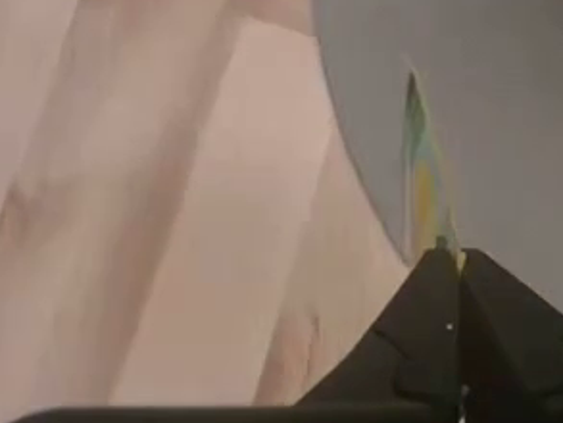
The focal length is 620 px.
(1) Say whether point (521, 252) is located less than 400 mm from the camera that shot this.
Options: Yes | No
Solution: Yes
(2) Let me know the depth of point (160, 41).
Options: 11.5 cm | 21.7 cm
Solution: 21.7 cm
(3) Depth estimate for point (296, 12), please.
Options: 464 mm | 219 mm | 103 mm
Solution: 219 mm
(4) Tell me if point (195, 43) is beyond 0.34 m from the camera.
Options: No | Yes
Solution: No
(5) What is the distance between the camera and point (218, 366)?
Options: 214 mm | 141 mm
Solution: 214 mm
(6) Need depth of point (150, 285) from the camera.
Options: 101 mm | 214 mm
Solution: 214 mm
